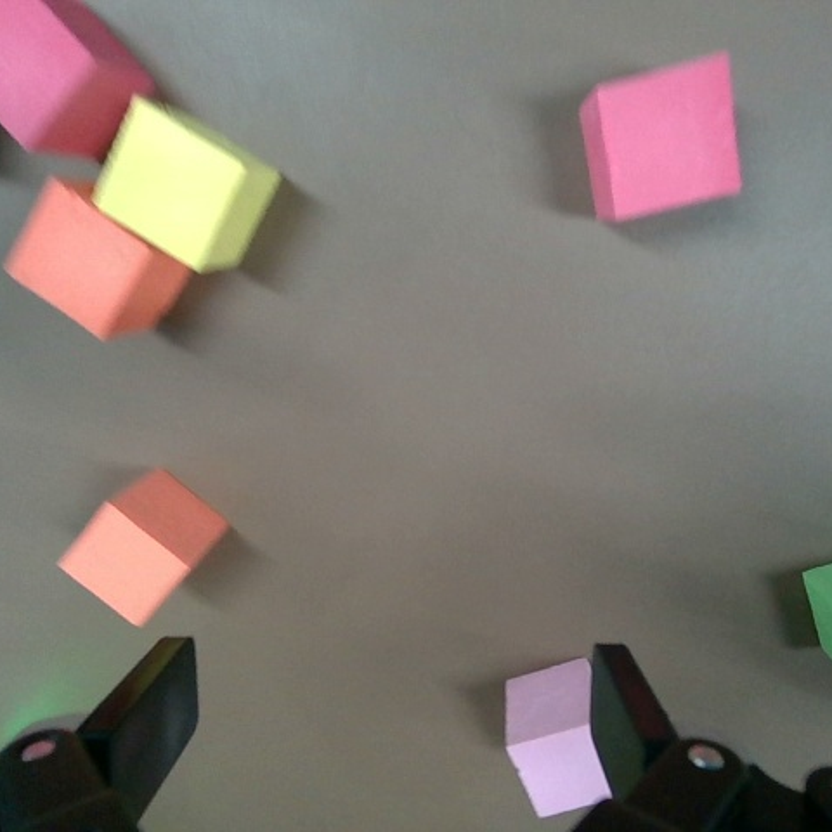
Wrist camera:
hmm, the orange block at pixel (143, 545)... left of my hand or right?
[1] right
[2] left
2

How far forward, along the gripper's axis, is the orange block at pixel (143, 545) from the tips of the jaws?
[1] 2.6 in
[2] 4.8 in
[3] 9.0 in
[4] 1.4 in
3

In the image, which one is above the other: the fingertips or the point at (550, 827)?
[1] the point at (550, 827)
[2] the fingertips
2

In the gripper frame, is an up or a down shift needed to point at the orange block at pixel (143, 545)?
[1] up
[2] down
2

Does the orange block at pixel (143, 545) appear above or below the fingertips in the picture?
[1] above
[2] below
1

